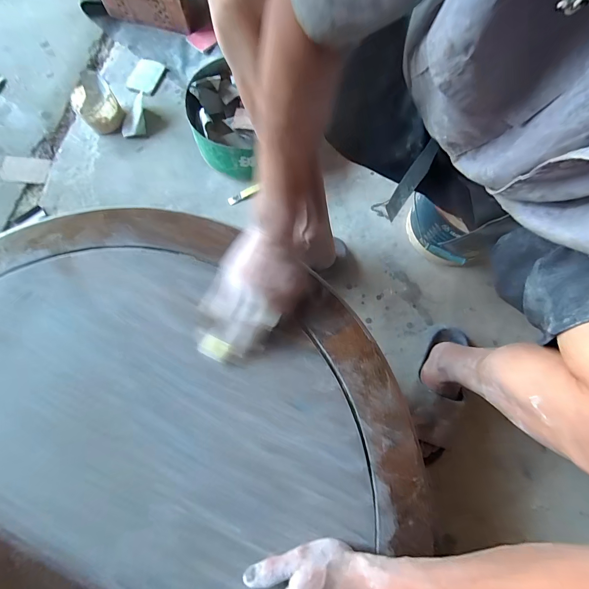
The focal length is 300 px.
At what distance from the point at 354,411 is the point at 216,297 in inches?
8.92

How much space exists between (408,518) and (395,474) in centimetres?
4.7

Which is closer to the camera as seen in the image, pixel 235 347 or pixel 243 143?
pixel 235 347

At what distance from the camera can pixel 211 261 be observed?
1.375 ft

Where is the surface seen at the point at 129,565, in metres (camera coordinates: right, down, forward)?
(-0.181, 0.299, 0.319)

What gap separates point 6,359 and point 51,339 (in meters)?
0.06

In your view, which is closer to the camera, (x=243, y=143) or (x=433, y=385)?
(x=433, y=385)

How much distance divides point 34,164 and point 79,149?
11.2cm

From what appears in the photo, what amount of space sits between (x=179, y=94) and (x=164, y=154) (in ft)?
0.64

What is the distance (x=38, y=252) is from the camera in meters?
0.41

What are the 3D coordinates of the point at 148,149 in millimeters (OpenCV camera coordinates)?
(-357, -354, 741)

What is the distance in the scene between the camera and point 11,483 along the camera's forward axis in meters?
0.34

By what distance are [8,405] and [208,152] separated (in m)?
0.58

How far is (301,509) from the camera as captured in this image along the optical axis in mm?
339

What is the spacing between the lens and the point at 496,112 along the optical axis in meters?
0.22

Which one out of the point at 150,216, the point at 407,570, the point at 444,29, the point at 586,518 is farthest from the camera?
the point at 586,518

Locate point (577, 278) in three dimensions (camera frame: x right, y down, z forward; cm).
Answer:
(23.7, -1.3, 25.8)

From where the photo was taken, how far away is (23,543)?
0.32 meters

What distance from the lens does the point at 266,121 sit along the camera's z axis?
1.079 ft

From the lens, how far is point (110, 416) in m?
0.36

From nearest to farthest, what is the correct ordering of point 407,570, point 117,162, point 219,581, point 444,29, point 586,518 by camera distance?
point 444,29 → point 407,570 → point 219,581 → point 586,518 → point 117,162

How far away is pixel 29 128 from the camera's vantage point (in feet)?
2.50

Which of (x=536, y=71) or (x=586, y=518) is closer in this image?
(x=536, y=71)
